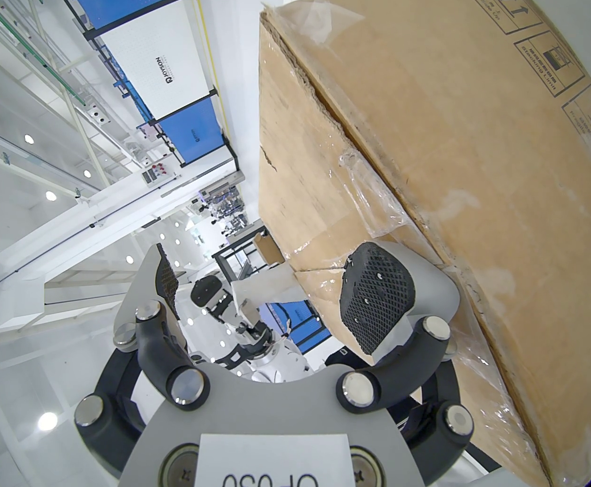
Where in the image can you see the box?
[420, 109]

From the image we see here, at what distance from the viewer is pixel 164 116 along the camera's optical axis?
3121mm

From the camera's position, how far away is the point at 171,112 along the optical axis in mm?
3121

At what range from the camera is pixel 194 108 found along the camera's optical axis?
3297mm

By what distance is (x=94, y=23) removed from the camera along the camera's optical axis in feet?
5.500

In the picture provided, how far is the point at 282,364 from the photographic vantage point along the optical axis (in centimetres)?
43.2

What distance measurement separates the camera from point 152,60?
7.625ft

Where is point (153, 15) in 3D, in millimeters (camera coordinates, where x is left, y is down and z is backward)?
(1455, -2330, -1915)

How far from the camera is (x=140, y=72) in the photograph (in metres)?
2.374

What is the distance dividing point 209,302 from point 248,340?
94 mm

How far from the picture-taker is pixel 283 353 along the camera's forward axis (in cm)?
43.4

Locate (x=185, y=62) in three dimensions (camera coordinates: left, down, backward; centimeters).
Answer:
(142.3, -232.2, -259.2)
